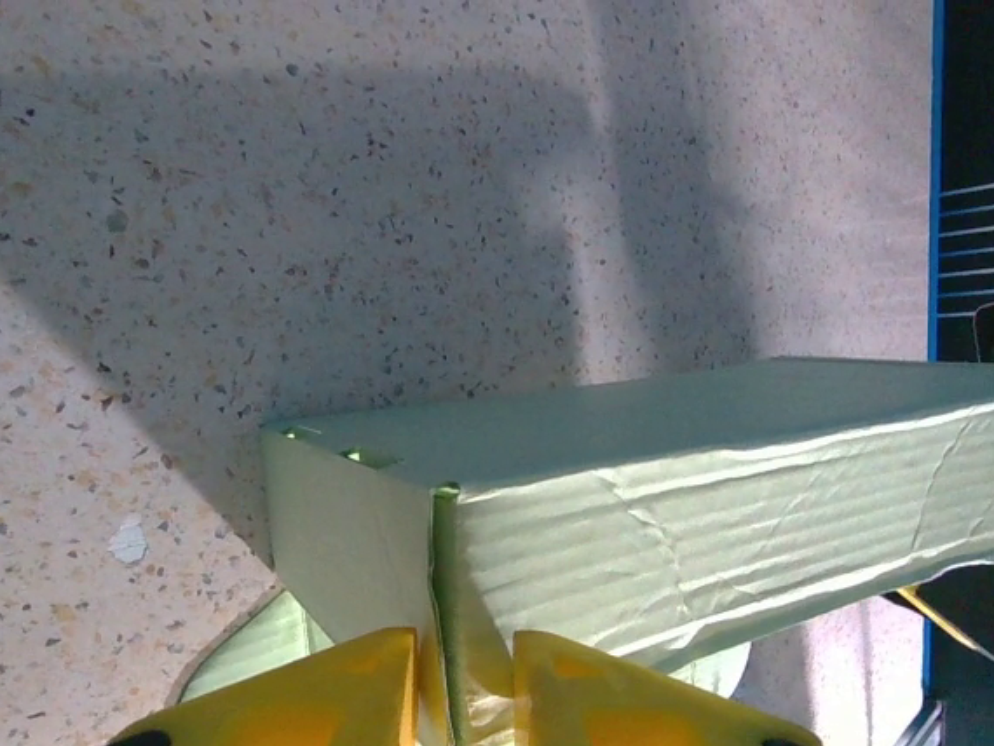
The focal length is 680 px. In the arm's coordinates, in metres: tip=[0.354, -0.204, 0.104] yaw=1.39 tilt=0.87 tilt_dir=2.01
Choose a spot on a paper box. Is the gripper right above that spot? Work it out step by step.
Paper box: pixel (680, 523)
Going straight down, the gripper lands at: (458, 664)
Error right in the picture ≈ 0.044 m
Error up in the picture ≈ 0.015 m
Picture right, in the arm's axes = (cos(yaw), sin(yaw)) = (cos(1.39), sin(1.39)) = (0.180, 0.984)
Picture up, in the arm's axes = (-sin(yaw), cos(yaw)) = (-0.984, 0.180)
Move = error right × picture right + error up × picture up = 0.044 × (0.180, 0.984) + 0.015 × (-0.984, 0.180) = (-0.007, 0.046) m
Target = tip + move = (0.354, -0.204) + (-0.007, 0.046) = (0.347, -0.158) m
Length of the move = √((-0.007)² + 0.046²) = 0.047 m
Lined up (within 0.02 m)? 0.047 ≥ 0.02, so no
